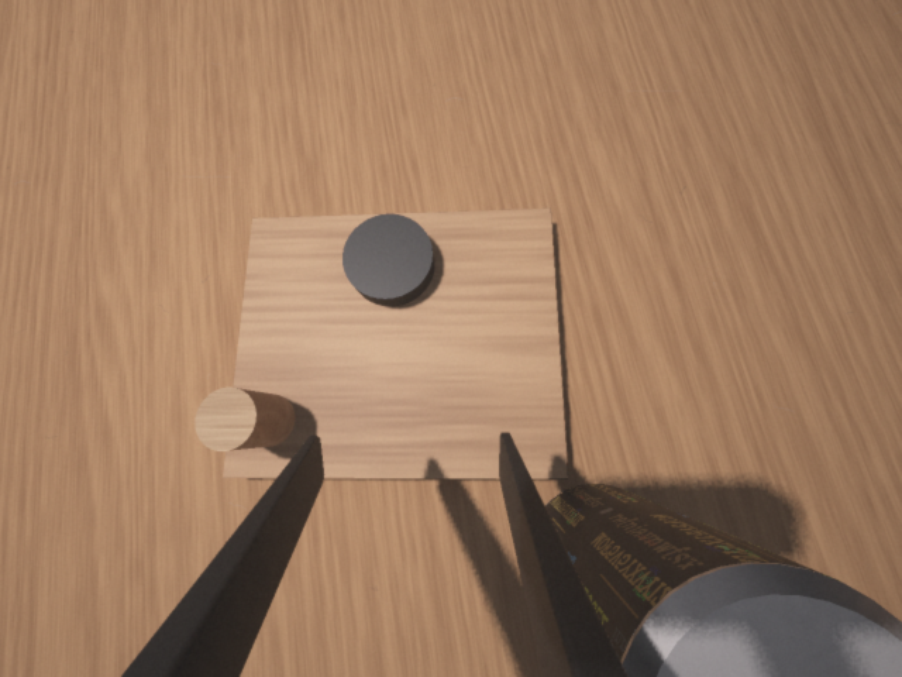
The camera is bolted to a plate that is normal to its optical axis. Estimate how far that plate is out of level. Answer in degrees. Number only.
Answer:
13
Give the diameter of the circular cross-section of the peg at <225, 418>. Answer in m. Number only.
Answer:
0.025
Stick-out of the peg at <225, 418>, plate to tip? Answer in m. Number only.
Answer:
0.035
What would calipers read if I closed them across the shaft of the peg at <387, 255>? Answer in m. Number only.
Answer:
0.045
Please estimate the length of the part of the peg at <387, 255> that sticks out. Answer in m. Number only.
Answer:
0.013
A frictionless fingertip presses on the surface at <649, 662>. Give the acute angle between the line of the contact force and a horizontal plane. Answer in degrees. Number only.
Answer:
45
